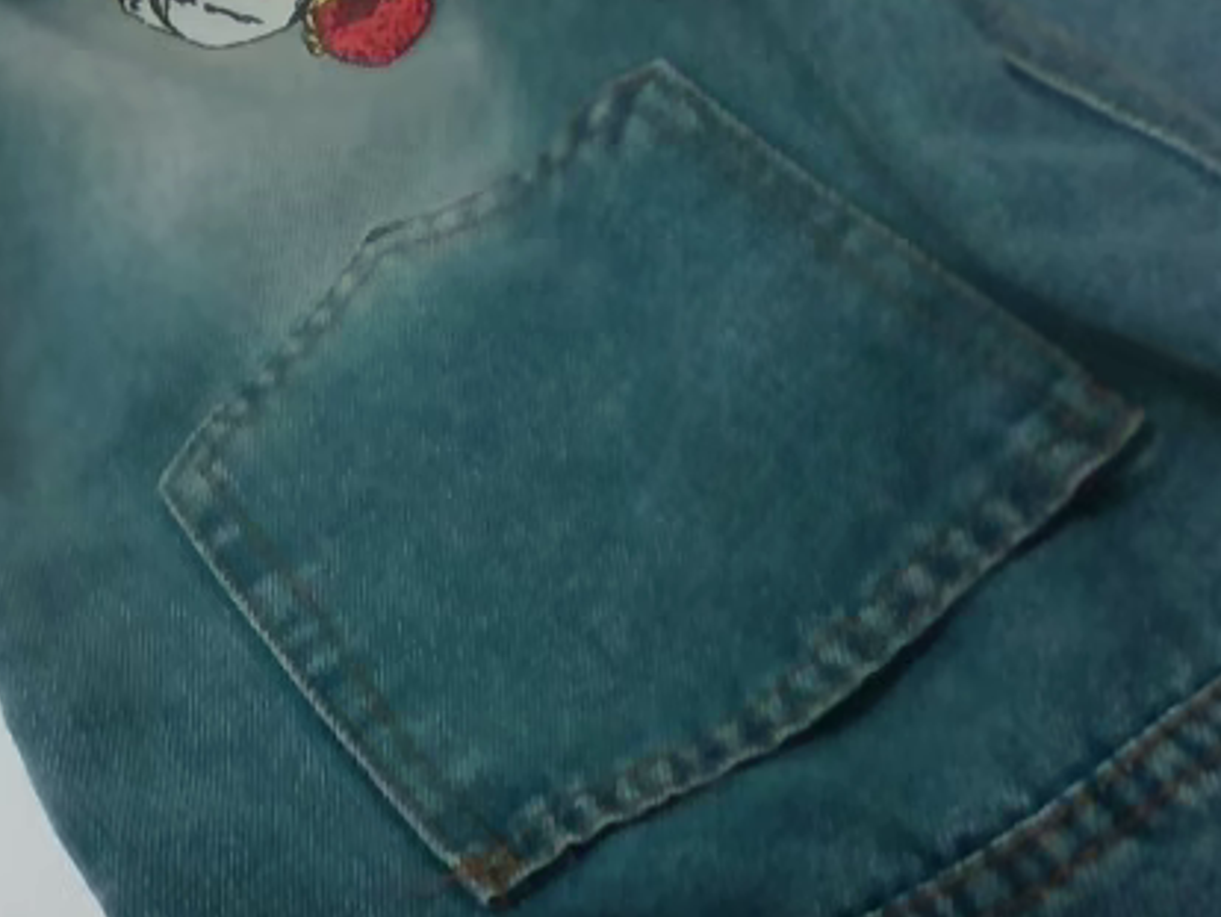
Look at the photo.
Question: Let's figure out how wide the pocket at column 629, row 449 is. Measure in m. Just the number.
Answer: 0.119

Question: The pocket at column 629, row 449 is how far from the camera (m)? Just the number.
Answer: 0.292

